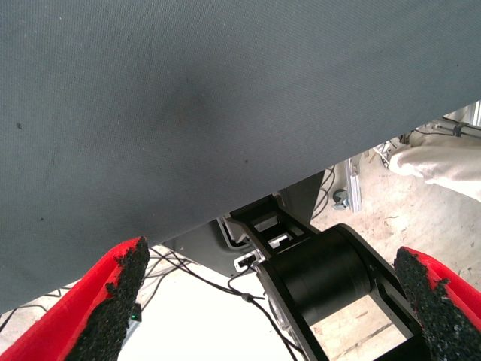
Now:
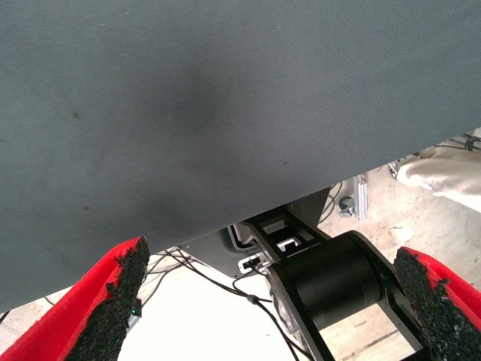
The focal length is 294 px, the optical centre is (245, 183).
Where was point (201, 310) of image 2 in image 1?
[201, 311]
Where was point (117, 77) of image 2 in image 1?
[57, 84]
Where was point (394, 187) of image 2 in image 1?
[387, 177]
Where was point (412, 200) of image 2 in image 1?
[405, 189]
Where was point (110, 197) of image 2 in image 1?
[65, 206]
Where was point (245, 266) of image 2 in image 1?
[241, 265]
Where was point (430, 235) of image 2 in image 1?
[425, 222]
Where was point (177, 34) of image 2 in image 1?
[116, 37]
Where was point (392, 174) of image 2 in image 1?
[384, 164]
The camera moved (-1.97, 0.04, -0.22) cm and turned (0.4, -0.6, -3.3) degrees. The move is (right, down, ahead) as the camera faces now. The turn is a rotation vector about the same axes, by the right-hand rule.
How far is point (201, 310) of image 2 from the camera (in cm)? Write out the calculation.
Same point in image 1: (201, 311)
Lens distortion: small
With the camera's turn undone = (201, 311) rotated by (-0.4, 0.6, 3.3) degrees = (197, 311)
Shift in x = 197 - 201 = -4 px, too small to triangulate
Depth by eye ≈ 141.4 cm
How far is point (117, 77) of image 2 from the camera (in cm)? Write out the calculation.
Same point in image 1: (57, 84)
Lens distortion: small
With the camera's turn undone = (57, 84) rotated by (-0.4, 0.6, 3.3) degrees = (68, 76)
Shift in x = 68 - 117 = -49 px
Pixels from centre = 68 - 245 = -177 px
Depth = (focal length * move right - pixels from centre * move ahead) / shift = (294 * (-1.97) - (-177) * (-0.22)) / (-49) = (-579.18 - 38.94) / (-49) = -618.12 / (-49) = 12.6 cm
